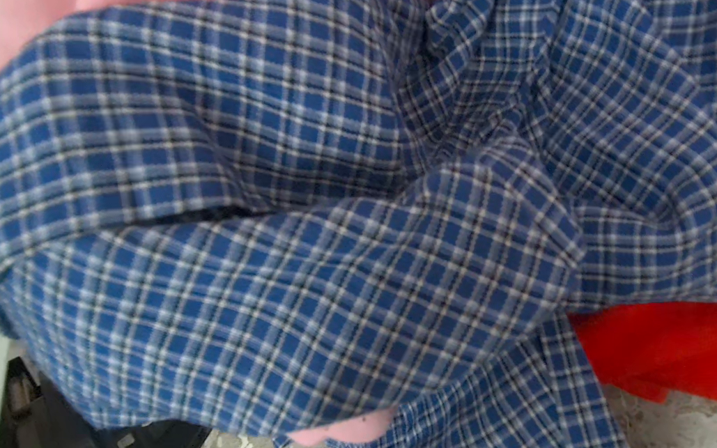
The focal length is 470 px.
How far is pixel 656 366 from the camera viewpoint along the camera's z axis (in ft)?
0.43

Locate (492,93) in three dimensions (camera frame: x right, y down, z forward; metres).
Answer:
(0.043, -0.038, 0.141)

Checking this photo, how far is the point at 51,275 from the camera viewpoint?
0.10m

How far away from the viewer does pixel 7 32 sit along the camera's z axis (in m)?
0.12

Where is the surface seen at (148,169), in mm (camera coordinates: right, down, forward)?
(-41, -10, 102)

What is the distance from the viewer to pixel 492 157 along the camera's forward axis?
0.345 ft

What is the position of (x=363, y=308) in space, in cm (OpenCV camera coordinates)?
(0.2, 1.7, 10.1)

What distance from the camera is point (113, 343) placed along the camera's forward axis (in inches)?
4.10

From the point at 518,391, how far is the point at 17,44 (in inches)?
5.76

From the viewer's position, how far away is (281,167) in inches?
4.50

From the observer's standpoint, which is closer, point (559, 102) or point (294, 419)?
point (294, 419)

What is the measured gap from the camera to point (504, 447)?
127mm

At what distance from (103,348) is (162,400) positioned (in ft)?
0.05

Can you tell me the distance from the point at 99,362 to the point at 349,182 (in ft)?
0.21

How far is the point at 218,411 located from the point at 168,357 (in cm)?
1.6

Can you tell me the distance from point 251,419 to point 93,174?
0.06 meters

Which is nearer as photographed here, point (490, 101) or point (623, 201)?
point (623, 201)

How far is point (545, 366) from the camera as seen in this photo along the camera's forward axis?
4.98 inches

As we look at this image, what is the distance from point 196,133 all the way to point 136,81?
15 millimetres

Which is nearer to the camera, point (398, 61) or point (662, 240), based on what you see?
point (662, 240)

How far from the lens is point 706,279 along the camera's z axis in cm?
10.7
